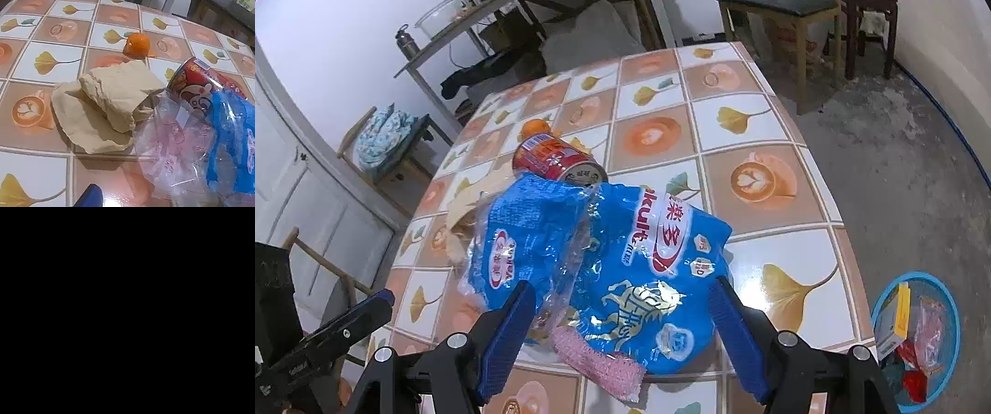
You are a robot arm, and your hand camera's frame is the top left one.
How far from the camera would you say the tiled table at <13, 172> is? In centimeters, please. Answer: about 18.6 cm
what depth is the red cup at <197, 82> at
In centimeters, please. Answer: about 25.2 cm
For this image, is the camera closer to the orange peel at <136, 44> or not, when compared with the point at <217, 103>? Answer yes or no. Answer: no
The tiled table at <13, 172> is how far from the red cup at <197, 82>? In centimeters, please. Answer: about 22.3 cm
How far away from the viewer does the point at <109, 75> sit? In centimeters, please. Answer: about 24.1 cm
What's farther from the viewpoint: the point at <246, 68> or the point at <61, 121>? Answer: the point at <246, 68>
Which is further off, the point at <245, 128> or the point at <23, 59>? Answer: the point at <23, 59>
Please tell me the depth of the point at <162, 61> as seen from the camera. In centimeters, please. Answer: about 36.9 cm
